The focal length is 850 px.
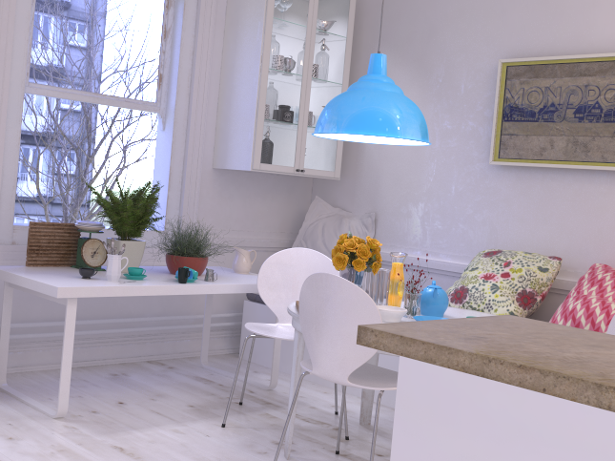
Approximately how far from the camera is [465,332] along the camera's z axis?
2.05m

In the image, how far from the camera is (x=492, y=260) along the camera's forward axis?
4781 mm

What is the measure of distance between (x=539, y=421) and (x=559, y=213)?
3.34 metres

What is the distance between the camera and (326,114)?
388cm

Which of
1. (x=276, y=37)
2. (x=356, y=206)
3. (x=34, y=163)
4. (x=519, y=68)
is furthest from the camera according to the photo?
(x=34, y=163)

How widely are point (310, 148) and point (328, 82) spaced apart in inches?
18.5

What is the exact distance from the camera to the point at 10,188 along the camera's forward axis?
15.2ft

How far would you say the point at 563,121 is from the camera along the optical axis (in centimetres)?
475

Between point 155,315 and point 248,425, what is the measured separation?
1.50 m

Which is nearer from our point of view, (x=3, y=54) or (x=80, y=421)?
(x=80, y=421)

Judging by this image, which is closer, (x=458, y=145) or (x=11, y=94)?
(x=11, y=94)

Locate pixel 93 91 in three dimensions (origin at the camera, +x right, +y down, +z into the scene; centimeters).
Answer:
(-129, -84, 505)

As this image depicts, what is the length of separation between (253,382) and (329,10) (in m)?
2.50

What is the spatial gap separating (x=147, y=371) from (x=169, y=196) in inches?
44.3

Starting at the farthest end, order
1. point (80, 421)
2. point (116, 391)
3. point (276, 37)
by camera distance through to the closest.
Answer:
point (276, 37) → point (116, 391) → point (80, 421)

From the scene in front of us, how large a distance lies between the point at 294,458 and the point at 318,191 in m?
2.83

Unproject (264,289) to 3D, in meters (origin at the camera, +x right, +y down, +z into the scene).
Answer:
(-0.22, 0.30, 4.38)

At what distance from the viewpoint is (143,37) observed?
5.26 meters

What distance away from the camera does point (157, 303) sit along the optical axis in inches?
211

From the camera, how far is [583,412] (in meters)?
1.60

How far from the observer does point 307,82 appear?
5544 millimetres

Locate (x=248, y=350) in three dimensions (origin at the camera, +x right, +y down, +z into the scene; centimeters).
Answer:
(-39, 78, 555)

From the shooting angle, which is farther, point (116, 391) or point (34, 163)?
point (34, 163)
